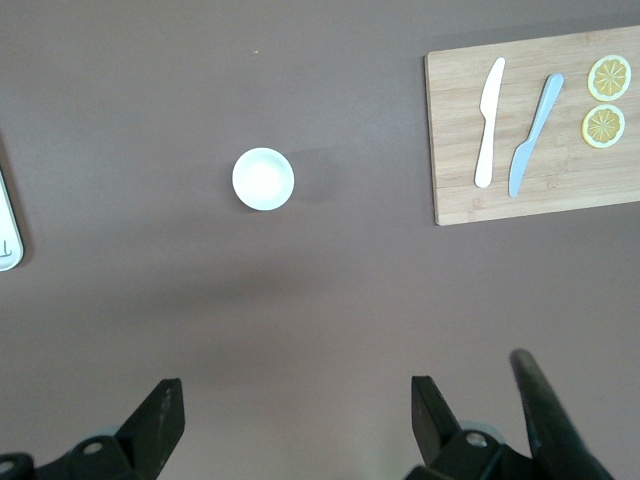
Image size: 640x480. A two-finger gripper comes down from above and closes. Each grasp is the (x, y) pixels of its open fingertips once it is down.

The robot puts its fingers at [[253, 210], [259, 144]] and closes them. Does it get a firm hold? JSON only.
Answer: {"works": true}

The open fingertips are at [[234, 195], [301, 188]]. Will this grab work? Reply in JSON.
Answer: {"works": true}

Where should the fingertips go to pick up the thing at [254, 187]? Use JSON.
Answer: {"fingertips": [[255, 145], [276, 210]]}

